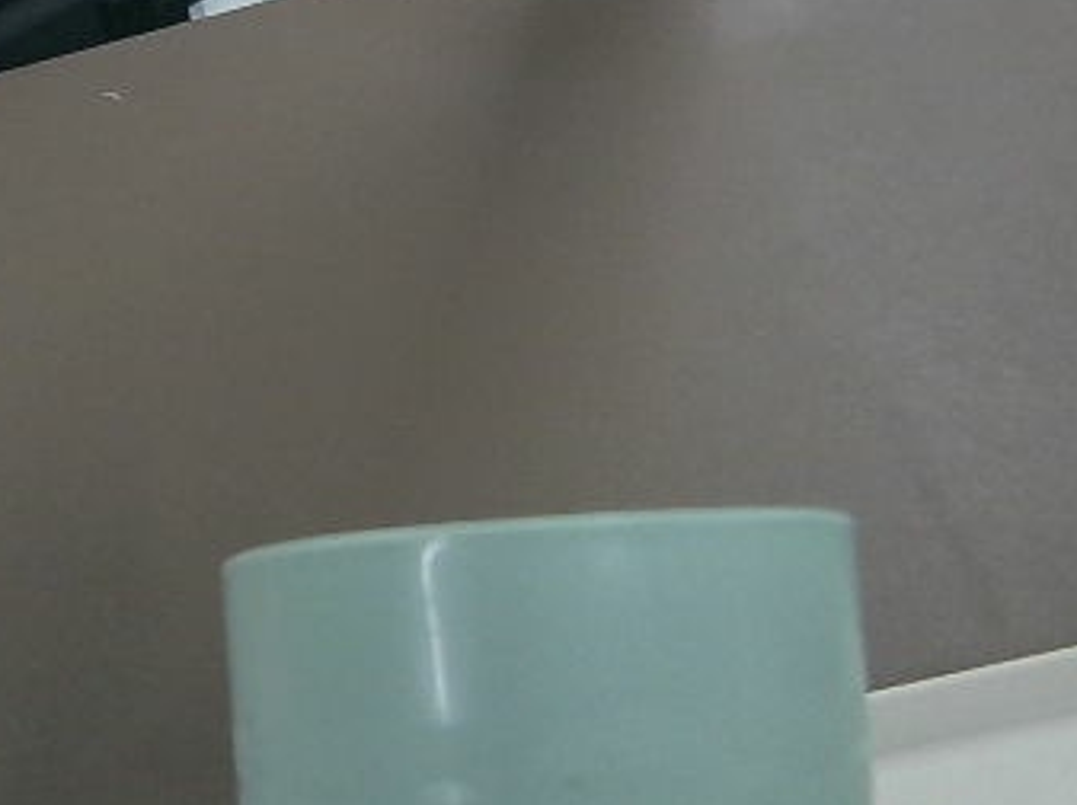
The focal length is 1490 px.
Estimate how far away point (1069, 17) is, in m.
0.525
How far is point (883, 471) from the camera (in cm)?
41.2
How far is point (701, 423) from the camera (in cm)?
43.4
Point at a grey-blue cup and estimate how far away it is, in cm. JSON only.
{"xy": [535, 733], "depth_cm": 12.0}
